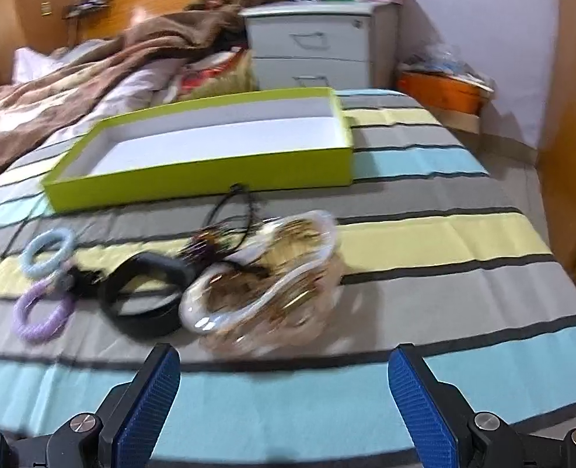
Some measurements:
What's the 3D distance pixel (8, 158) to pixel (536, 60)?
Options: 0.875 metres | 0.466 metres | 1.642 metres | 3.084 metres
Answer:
1.642 metres
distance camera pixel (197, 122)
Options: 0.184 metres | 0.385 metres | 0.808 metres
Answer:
0.385 metres
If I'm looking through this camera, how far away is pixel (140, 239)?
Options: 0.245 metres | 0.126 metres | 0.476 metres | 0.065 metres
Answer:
0.245 metres
